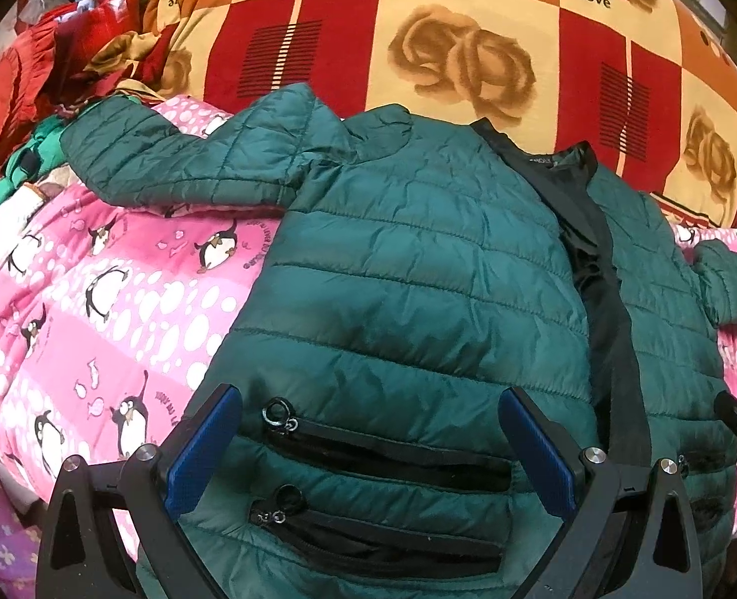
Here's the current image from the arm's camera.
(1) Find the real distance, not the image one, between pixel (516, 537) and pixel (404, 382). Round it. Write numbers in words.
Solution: four inches
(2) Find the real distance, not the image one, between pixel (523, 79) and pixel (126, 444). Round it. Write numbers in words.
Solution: twenty-two inches
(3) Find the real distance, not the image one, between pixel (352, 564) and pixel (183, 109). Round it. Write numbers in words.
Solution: twenty inches
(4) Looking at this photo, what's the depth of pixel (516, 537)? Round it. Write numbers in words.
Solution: four inches
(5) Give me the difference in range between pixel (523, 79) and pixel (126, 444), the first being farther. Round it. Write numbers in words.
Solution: seven inches
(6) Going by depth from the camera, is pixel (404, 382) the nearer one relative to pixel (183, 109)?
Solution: yep
